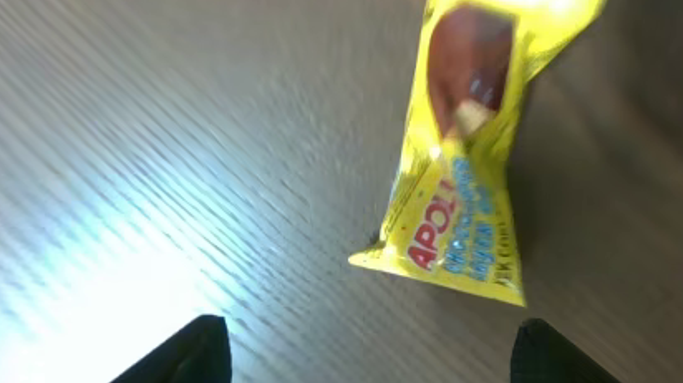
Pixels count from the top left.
<question>Specify the displacement of the fingertips to the packet, resolved along the gripper's left-right, up-down and forward-back axes.</question>
<answer>To land the fingertips on the packet, translate the gripper 1.7 in right, 1.6 in up and 3.9 in forward.</answer>
